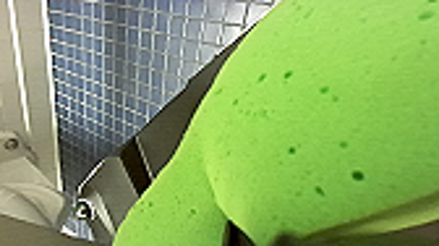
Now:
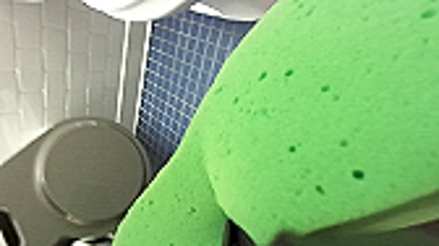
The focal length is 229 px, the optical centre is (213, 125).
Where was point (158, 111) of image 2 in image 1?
[77, 102]
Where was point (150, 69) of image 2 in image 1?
[56, 53]
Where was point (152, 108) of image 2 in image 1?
[70, 101]
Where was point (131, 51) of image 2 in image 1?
[24, 30]
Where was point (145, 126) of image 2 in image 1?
[66, 125]
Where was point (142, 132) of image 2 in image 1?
[64, 132]
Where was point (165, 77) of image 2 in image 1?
[77, 58]
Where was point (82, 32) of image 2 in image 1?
out of view
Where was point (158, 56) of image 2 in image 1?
[62, 34]
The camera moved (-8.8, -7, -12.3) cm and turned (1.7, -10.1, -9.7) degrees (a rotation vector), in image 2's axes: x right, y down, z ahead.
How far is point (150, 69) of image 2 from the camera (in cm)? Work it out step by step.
Same point in image 1: (56, 53)
Lens distortion: small
With the camera's turn undone = (56, 53) rotated by (-1.7, 10.1, 9.7) degrees = (122, 47)
Shift in x = 122 - 150 = -28 px
Pixels from centre = 122 - 213 = -91 px
Depth = (focal length × move right - pixels from centre × move ahead) / shift = (229 × (-8.8) - (-91) × (-12.3)) / (-28) = (-2015.2 - 1119.3) / (-28) = -3134.5 / (-28) = 111.9 cm
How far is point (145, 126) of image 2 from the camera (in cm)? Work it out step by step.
Same point in image 1: (66, 125)
Lens distortion: small
With the camera's turn undone = (66, 125) rotated by (-1.7, 10.1, 9.7) degrees = (119, 112)
Shift in x = 119 - 145 = -26 px
Pixels from centre = 119 - 213 = -94 px
Depth = (focal length × move right - pixels from centre × move ahead) / shift = (229 × (-8.8) - (-94) × (-12.3)) / (-26) = (-2015.2 - 1156.2) / (-26) = -3171.4 / (-26) = 122.0 cm
